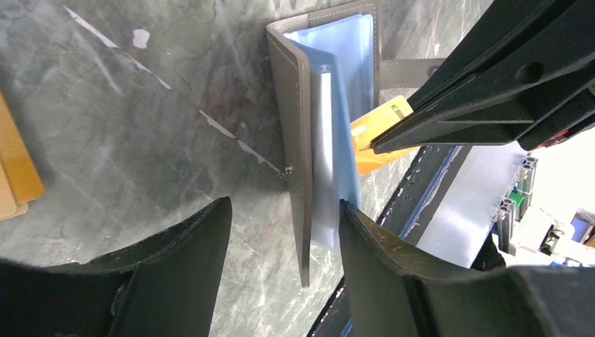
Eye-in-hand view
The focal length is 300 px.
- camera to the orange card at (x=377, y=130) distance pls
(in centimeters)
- Around 16.6 cm
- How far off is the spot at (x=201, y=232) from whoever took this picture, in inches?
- Around 4.0 in
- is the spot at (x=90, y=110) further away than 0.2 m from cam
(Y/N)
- N
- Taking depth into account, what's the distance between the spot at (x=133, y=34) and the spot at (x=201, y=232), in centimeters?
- Around 7.9 cm
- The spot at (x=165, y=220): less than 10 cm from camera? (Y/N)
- N
